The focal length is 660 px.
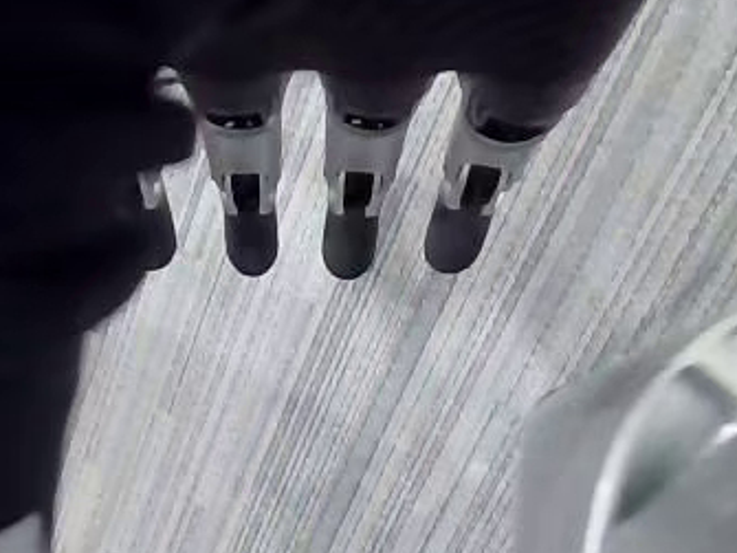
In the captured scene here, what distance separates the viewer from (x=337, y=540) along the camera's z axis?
2.020 ft

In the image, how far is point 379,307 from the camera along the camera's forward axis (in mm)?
613

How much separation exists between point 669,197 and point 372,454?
314 mm

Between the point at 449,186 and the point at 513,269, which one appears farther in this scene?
the point at 513,269

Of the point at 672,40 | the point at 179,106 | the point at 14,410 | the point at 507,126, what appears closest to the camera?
the point at 14,410

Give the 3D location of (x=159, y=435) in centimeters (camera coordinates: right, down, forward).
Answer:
(-22.1, 16.6, 66.9)

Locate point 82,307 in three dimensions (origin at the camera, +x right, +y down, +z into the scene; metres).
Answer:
(-0.027, 0.003, 0.061)

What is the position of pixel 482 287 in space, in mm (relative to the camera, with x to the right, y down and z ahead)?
(95, 11, 593)

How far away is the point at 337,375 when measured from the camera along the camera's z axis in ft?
2.037

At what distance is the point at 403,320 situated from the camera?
60.8cm

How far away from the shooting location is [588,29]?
0.092m

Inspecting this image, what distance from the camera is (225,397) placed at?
648mm

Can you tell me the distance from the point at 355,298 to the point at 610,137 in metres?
0.233

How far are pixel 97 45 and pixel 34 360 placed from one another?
0.094 feet

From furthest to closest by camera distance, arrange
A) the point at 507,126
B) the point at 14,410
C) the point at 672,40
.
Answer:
the point at 672,40
the point at 507,126
the point at 14,410

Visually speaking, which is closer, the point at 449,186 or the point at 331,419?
the point at 449,186

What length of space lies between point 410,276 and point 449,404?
118 mm

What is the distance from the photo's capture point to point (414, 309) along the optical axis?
1.987 ft

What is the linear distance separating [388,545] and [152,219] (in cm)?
59.4

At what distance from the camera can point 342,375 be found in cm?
62.0

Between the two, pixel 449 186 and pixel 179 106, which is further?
pixel 449 186

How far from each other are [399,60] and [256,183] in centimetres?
7.1

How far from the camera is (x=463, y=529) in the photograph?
588 mm
